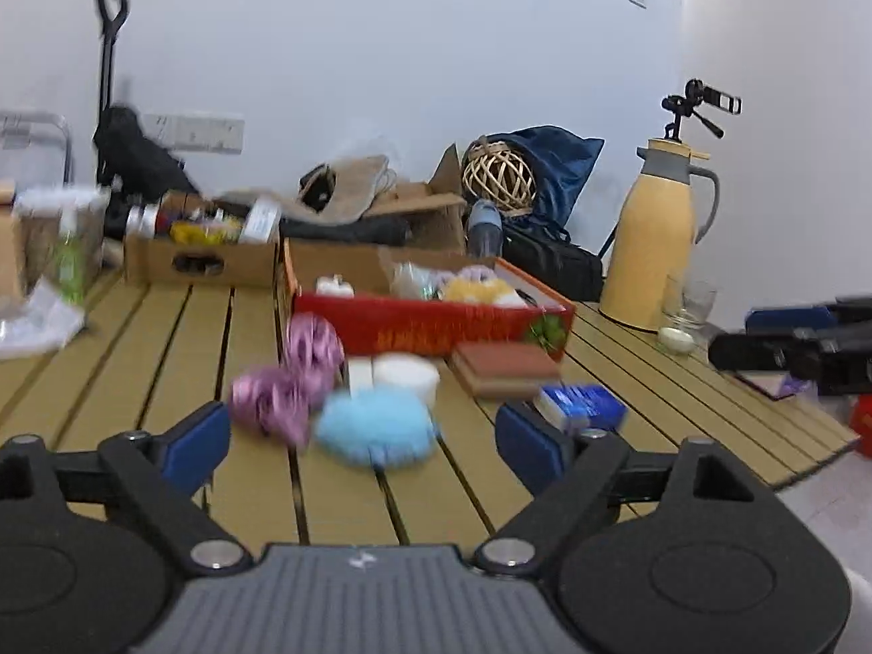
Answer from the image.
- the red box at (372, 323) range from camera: 50 cm
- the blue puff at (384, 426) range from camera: 34 cm
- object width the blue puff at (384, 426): 9 cm
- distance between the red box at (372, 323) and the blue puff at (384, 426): 17 cm
